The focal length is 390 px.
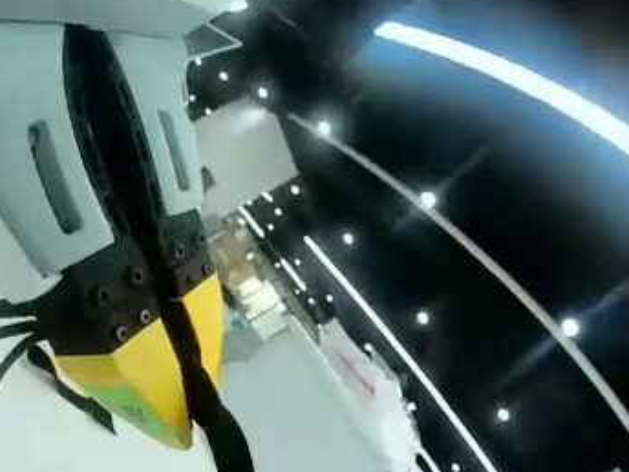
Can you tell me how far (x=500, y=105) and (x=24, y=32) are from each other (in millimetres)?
2854

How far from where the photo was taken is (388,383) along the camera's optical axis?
671 millimetres

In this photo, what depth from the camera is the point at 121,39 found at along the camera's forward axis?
9.1 centimetres

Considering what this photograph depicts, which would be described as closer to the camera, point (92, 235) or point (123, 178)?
point (92, 235)

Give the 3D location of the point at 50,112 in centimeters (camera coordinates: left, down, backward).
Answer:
(5.6, -3.1, -6.9)

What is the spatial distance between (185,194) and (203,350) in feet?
0.159

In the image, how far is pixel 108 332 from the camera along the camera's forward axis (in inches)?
3.01

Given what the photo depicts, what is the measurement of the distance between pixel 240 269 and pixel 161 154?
14.771ft

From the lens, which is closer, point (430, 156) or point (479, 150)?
point (479, 150)

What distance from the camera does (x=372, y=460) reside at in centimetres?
57.9

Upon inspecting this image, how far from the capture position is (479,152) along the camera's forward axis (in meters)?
2.812

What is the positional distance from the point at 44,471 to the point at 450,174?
3434 mm

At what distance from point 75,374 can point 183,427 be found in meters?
0.035

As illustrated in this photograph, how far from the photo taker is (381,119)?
370.7 cm

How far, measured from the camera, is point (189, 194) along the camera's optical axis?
11.5 cm

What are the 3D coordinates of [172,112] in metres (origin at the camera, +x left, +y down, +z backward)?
(0.043, -0.041, -0.112)

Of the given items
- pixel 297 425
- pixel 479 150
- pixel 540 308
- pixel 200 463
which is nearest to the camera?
pixel 200 463

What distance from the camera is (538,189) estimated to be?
242.5 cm

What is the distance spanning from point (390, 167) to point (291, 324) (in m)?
3.405

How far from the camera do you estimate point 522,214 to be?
8.796 ft

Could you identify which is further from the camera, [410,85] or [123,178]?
[410,85]

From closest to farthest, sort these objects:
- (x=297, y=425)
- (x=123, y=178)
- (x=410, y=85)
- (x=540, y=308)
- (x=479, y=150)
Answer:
1. (x=123, y=178)
2. (x=297, y=425)
3. (x=540, y=308)
4. (x=479, y=150)
5. (x=410, y=85)

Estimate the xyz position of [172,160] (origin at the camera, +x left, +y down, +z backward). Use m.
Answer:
(0.043, -0.025, -0.114)
